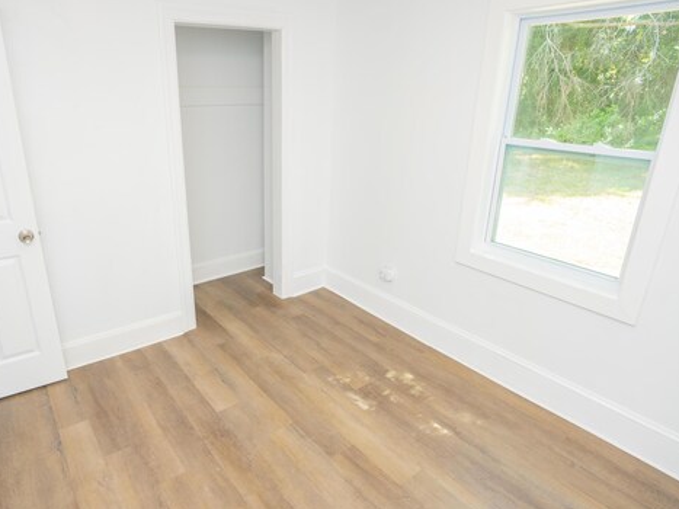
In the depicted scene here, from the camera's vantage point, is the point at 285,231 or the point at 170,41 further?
the point at 285,231

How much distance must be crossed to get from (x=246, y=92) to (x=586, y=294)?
2998 millimetres

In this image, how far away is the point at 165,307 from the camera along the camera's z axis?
3.04 m

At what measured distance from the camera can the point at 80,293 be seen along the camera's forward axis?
2616 mm

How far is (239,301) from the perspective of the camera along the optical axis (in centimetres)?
370

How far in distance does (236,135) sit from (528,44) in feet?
7.87

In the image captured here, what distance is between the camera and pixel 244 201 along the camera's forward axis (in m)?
4.13

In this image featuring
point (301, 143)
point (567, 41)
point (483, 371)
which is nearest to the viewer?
point (567, 41)

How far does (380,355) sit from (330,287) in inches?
43.2

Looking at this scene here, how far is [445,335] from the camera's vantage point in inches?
123

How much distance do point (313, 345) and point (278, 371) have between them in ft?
1.31

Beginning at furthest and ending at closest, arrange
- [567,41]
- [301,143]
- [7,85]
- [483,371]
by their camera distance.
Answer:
[301,143], [483,371], [567,41], [7,85]

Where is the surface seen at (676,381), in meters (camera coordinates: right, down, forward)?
(1.56, 0.59, 2.22)

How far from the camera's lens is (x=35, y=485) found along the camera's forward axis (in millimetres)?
1890

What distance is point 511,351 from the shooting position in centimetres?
281

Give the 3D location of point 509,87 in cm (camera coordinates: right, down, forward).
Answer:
(95, -94, 257)

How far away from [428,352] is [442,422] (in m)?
0.69

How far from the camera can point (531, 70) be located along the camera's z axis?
8.23 ft

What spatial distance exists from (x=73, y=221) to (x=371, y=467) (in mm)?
2177

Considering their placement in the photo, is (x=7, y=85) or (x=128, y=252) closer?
(x=7, y=85)

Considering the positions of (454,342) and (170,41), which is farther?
(454,342)

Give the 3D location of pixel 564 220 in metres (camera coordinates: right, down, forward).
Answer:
(1.24, -0.19, 2.57)

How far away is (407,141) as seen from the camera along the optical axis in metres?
3.08
